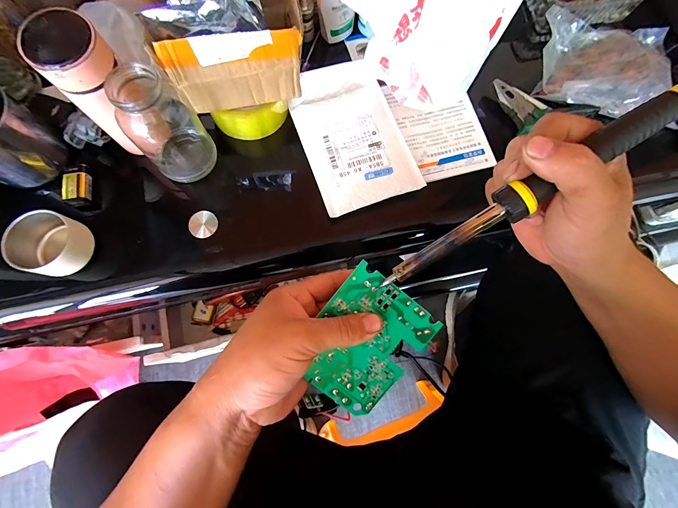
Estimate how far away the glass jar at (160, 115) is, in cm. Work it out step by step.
Endpoints: (113, 69), (205, 177)
Physical span ≈ 15.9 cm
Span in pixels = √((205 − 113)² + (177 − 69)²) = 142 px
Focal length ≈ 310 px
Distance = focal length × physical span ÷ span in pixels = 310 × 15.9 ÷ 142 = 34.7 cm
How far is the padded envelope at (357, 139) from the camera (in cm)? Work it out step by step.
Endpoints: (328, 66), (378, 202)
Physical span ≈ 18.9 cm
Span in pixels = √((378 − 328)² + (202 − 66)²) = 145 px
Distance = focal length × physical span ÷ span in pixels = 310 × 18.9 ÷ 145 = 40.4 cm
